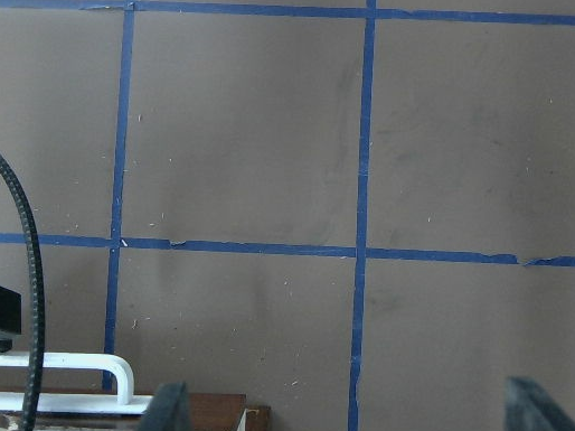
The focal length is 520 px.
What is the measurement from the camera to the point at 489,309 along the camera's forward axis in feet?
1.656

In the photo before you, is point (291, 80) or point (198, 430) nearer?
point (198, 430)

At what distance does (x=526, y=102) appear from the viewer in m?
0.505

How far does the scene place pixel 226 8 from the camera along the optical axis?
51.9 centimetres

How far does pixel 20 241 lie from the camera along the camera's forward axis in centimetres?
52.6

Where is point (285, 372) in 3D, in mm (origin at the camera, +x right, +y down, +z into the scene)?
(-2, 154, 513)

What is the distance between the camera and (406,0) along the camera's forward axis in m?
0.511

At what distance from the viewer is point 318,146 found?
51.4 cm

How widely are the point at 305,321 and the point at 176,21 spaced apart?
326 mm

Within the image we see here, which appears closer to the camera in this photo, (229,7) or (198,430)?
(198,430)

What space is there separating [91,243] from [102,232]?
16 mm

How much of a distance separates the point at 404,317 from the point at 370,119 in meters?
0.198

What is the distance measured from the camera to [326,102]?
0.514 m

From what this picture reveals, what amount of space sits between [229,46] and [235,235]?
18.9cm

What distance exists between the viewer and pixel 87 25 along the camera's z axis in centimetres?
52.5

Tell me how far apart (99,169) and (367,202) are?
0.882 feet

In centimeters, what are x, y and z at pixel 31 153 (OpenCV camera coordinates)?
(-25.6, -6.2, 52.6)

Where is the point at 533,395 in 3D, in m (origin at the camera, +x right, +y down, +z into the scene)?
(0.062, 0.045, 0.129)

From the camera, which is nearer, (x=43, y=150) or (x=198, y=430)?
(x=198, y=430)

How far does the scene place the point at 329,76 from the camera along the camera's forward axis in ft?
1.685

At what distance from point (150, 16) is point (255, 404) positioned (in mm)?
400
